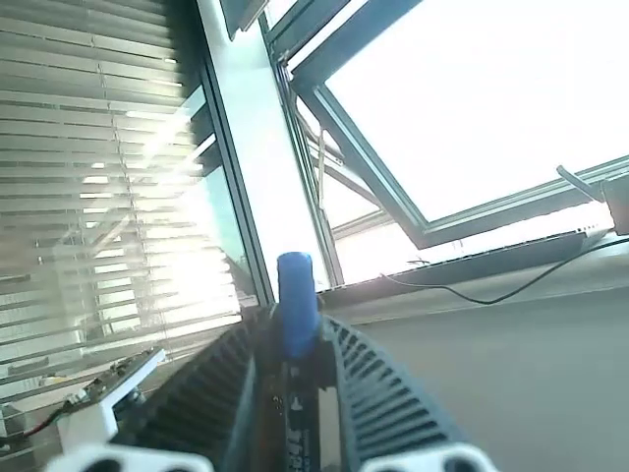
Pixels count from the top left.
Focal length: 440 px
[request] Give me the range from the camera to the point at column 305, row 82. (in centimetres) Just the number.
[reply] 80.9
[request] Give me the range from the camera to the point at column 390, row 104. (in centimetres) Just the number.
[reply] 78.2
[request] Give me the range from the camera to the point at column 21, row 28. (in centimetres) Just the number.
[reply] 65.2
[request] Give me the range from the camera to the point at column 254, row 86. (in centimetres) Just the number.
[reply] 81.5
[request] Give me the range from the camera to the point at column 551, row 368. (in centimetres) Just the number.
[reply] 45.5
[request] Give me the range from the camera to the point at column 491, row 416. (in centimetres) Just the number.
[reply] 51.3
